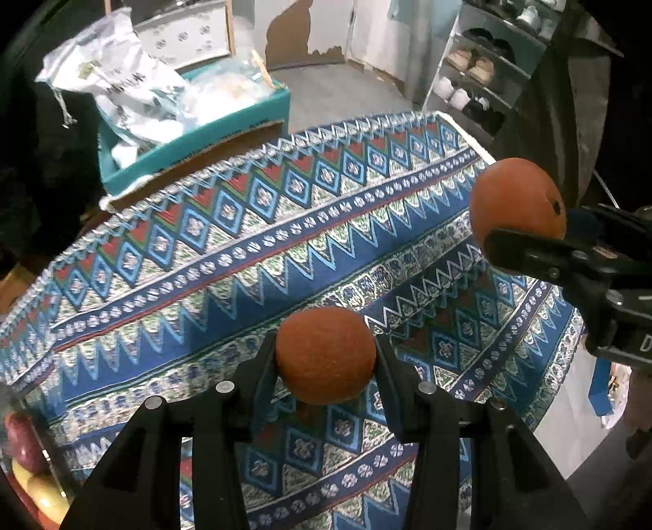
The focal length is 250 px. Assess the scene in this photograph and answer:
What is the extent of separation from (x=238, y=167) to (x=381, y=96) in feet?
4.244

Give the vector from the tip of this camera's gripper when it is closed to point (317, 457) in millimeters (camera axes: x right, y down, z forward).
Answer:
(-5, 100, 19)

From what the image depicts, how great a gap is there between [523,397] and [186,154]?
53.0 cm

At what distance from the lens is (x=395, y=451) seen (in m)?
0.151

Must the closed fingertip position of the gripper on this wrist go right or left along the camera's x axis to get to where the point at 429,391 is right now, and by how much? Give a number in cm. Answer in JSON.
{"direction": "right", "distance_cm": 3.6}

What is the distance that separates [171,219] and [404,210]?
0.237m

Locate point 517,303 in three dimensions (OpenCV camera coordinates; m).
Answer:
(0.215, 0.032, 0.217)

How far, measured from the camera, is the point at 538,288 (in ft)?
0.737

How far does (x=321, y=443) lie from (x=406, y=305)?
0.445ft

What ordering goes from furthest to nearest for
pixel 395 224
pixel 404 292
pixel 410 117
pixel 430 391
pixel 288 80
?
pixel 288 80 → pixel 410 117 → pixel 395 224 → pixel 404 292 → pixel 430 391

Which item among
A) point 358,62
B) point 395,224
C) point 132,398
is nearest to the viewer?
point 132,398

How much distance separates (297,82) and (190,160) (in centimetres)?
115.4

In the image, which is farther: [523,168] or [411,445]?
[411,445]

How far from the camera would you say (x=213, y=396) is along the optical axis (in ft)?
0.225

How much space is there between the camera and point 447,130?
29.9cm

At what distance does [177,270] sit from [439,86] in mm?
1150

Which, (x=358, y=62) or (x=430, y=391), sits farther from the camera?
(x=358, y=62)

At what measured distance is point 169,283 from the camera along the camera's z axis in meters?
0.187

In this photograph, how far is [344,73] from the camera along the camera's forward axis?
1184mm

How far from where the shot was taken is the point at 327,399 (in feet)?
0.303

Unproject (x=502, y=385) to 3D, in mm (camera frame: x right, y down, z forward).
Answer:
(166, 103, 173)

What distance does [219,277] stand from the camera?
198mm

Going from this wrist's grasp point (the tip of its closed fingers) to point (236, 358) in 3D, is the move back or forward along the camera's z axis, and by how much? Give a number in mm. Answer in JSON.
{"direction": "forward", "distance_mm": 45}

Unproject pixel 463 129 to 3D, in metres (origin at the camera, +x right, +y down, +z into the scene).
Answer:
(0.576, -0.600, 0.786)

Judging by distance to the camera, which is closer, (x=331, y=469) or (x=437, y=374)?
(x=331, y=469)

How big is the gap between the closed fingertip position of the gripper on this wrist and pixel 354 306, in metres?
0.082

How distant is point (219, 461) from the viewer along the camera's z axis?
0.044m
